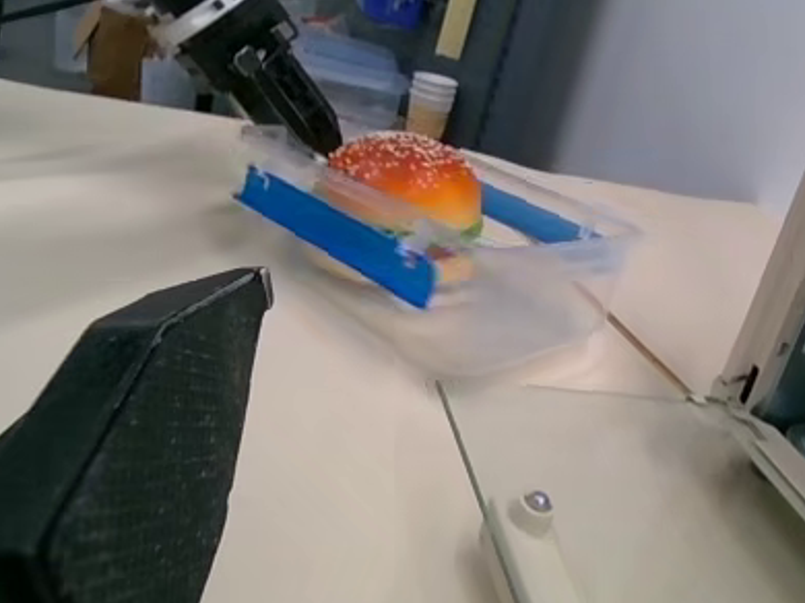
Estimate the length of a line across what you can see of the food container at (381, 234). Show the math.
Real size ≈ 21.4 cm
Endpoints: (243, 177), (599, 326)
Size in the image = √((599 − 243)² + (326 − 177)²) = 386 px
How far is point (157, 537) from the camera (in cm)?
6.9
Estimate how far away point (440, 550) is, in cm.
28.1
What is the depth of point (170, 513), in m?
0.072
